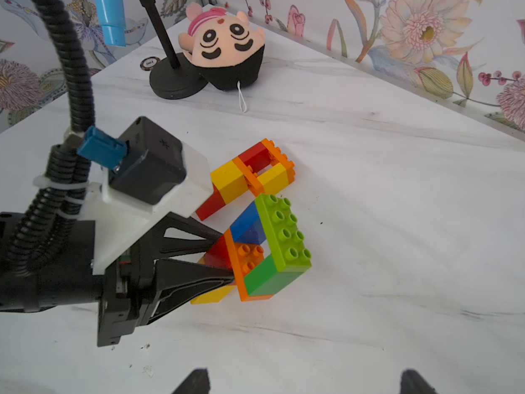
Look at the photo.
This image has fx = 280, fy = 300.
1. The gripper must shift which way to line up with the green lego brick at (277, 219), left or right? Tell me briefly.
Looks like left.
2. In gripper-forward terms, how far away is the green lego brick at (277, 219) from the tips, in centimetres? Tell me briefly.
Around 13.4 centimetres to go.
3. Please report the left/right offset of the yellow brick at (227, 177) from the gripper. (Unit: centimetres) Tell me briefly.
It's 10.3 centimetres left.
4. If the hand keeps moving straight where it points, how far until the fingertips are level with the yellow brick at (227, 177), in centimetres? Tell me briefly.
Close to 29.7 centimetres.
